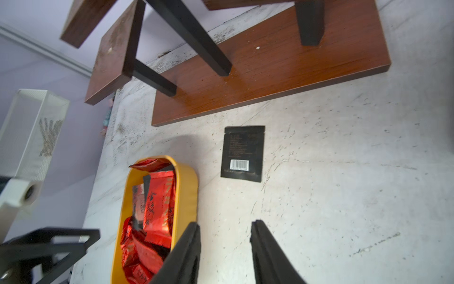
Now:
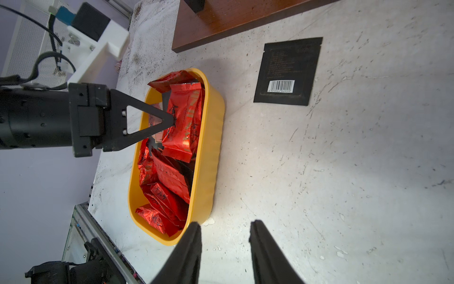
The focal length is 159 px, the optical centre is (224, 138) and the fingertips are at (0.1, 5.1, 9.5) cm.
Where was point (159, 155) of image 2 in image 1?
[141, 238]
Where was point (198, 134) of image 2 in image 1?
[173, 214]
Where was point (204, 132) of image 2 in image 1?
[178, 210]
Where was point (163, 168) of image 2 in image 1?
[143, 250]
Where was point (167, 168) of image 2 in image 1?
[147, 250]
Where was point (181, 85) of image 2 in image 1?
[158, 172]
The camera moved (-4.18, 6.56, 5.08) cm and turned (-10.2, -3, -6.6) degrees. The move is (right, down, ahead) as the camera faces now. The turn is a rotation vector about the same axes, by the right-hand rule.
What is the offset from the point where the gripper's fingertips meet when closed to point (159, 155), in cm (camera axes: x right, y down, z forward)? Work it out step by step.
In image 1: (141, 238)
Lens distortion: small, but non-square pixels can throw off triangulation
Depth ≈ 25.5 cm
Right of the camera ≈ -10.4 cm
Down from the camera ≈ 2.5 cm
From the fingertips = (right, down, depth) − fingertips = (-10.4, 2.5, 25.5) − (0.1, 5.1, 9.5) = (-10.5, -2.6, 16.0) cm
Would closing now pinch that exact spot? no
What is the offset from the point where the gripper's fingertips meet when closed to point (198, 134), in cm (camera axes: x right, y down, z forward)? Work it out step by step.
In image 1: (173, 214)
Lens distortion: small, but non-square pixels can throw off triangulation
Depth ≈ 22.5 cm
Right of the camera = (x − centre x) × depth / focal length = (198 − 224) × 22.5 / 159 = -3.7 cm
Down from the camera = (y − centre y) × depth / focal length = (134 − 138) × 22.5 / 159 = -0.6 cm
From the fingertips = (right, down, depth) − fingertips = (-3.7, -0.6, 22.5) − (0.1, 5.1, 9.5) = (-3.8, -5.7, 13.0) cm
Would closing now pinch that exact spot? no
